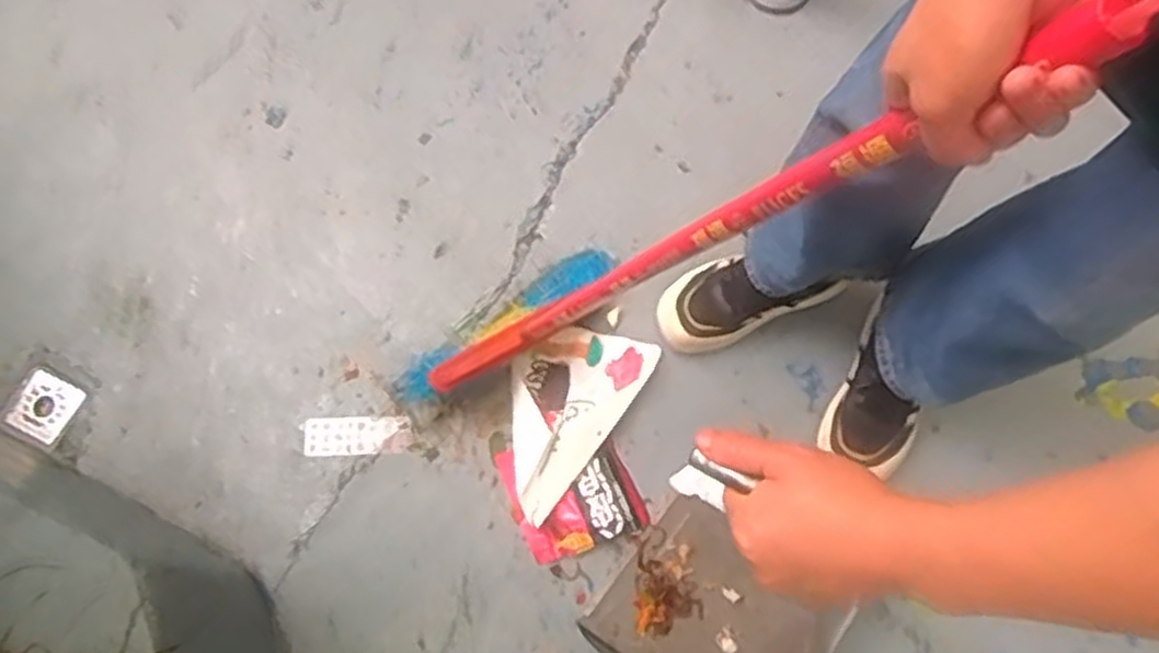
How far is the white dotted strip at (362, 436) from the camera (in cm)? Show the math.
Endpoints: (302, 435), (410, 432)
Physical span ≈ 14.0 cm
Span in the image = √((410 − 302)² + (435 − 432)²) = 108 px
Focal length ≈ 870 px
Depth = focal length × physical span / span in the image = 870 × 14.0 / 108 = 112.8 cm
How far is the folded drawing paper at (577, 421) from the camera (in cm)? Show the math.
Endpoints: (655, 344), (528, 522)
Physical span ≈ 28.1 cm
Span in the image = √((655 − 528)² + (522 − 344)²) = 219 px
Depth = focal length × physical span / span in the image = 870 × 28.1 / 219 = 111.6 cm
